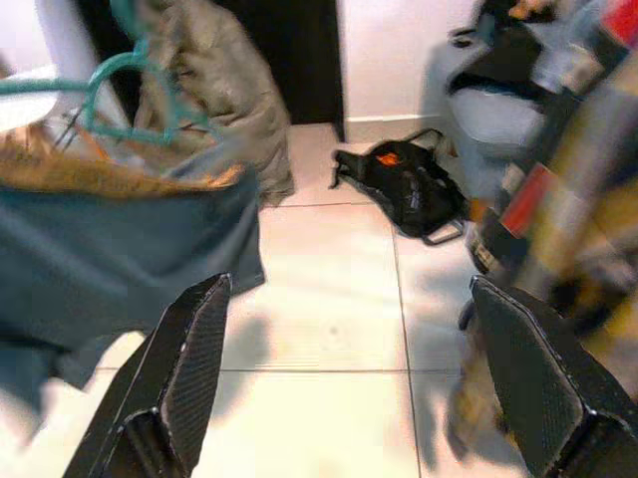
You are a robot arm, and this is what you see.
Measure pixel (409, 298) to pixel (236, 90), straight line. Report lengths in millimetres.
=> 691mm.
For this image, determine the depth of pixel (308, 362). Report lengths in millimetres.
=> 929mm.
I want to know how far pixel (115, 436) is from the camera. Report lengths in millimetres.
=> 62mm.
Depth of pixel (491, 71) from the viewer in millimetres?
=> 927mm.
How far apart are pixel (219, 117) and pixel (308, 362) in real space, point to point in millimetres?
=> 670mm.
